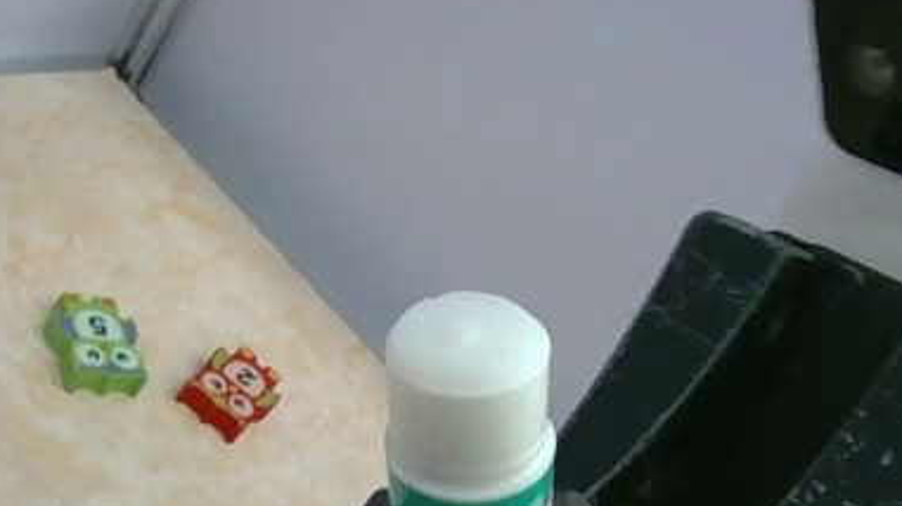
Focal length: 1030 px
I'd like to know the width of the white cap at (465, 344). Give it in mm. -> Something like 17 millimetres.
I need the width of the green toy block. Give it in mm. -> It's about 55 millimetres across.
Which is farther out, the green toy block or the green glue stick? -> The green toy block is deeper.
